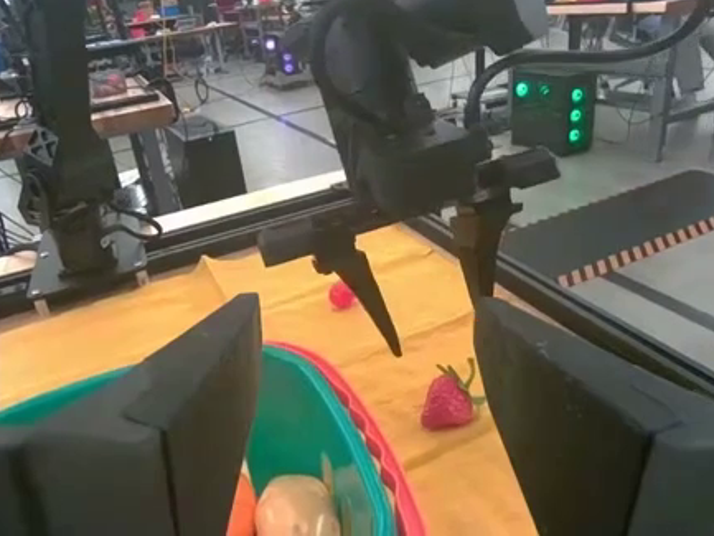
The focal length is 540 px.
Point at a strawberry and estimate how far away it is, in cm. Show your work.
Location: (450, 406)
Edges: (441, 367), (456, 426)
Apparent span = sqrt((456 - 441)**2 + (426 - 367)**2) = 61 px
True span ~ 3.9 cm
Depth = focal length * true span / apparent span = 540 * 3.9 / 61 = 34.5 cm
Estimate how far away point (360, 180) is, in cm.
31.9
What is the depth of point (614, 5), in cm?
278.2
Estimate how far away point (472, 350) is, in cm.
42.1
